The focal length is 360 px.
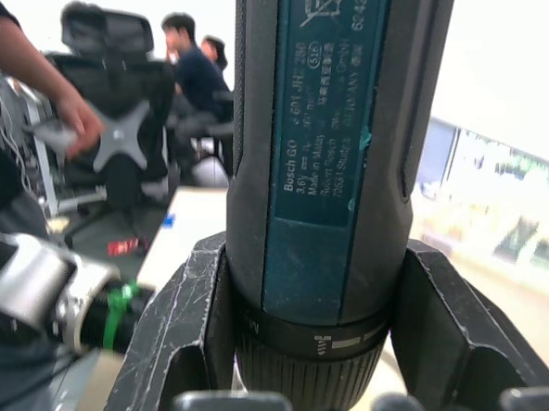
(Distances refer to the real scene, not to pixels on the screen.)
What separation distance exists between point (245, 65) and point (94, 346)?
0.870 ft

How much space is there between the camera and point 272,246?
0.214 ft

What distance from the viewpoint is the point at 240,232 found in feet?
0.22

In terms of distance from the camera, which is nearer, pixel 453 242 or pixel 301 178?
pixel 301 178

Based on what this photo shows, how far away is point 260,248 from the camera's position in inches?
2.61

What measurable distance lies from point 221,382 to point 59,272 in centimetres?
25.5

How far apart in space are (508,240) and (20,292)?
1.879ft

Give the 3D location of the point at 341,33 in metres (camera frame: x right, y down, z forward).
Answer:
(0.010, -0.026, 0.054)

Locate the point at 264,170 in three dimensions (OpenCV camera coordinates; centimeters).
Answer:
(-0.2, -0.6, 6.1)

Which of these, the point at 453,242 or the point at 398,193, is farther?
the point at 453,242

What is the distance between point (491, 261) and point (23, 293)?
52.2 cm

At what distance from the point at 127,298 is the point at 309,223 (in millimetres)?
238

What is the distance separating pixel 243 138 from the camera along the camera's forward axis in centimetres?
6.3

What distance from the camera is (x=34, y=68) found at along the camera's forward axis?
652 mm

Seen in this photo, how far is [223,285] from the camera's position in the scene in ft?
0.23

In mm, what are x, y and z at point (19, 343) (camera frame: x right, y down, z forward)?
(-171, 93, 251)

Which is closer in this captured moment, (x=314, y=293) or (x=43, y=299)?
(x=314, y=293)

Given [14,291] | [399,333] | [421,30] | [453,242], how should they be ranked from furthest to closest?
[453,242] > [14,291] > [399,333] > [421,30]

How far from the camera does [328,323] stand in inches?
2.73

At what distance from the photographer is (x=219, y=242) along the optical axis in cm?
8.1

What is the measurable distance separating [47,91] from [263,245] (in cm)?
75.3

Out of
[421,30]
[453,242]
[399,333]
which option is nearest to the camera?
[421,30]

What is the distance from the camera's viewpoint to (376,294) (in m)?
0.07
